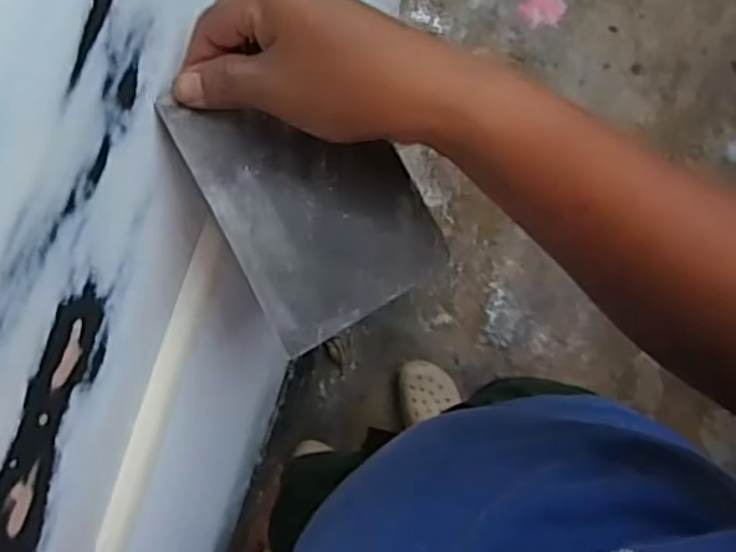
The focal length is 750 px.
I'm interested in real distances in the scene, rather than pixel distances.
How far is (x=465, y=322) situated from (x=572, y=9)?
2.265 ft

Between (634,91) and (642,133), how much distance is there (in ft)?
0.446

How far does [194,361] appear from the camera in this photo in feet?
1.351

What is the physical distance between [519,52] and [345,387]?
768 mm

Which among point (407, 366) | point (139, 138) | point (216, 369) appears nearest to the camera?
point (139, 138)

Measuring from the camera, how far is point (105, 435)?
368mm

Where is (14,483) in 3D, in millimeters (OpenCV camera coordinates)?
(-150, 88, 318)

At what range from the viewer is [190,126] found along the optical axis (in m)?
0.362

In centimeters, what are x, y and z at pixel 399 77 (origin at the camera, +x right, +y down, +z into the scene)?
(1.3, -8.4, 31.6)

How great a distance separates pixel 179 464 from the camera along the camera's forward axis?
0.415 metres

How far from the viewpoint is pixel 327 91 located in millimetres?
328

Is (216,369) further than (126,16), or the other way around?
(216,369)

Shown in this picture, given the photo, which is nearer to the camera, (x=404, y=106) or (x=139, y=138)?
(x=404, y=106)

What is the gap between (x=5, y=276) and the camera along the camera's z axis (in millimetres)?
293

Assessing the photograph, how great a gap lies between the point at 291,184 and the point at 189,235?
75 mm

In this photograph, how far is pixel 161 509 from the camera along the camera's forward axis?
40.9 centimetres

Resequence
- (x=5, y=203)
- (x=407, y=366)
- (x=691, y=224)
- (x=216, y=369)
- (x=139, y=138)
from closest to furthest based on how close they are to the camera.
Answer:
(x=5, y=203)
(x=691, y=224)
(x=139, y=138)
(x=216, y=369)
(x=407, y=366)

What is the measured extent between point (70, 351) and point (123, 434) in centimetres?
6.6

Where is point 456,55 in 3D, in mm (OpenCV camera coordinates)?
(37, -92, 312)

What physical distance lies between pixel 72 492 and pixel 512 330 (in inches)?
46.92

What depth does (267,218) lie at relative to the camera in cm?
35.9

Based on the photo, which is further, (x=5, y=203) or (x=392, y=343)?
(x=392, y=343)

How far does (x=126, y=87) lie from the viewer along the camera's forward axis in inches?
13.45
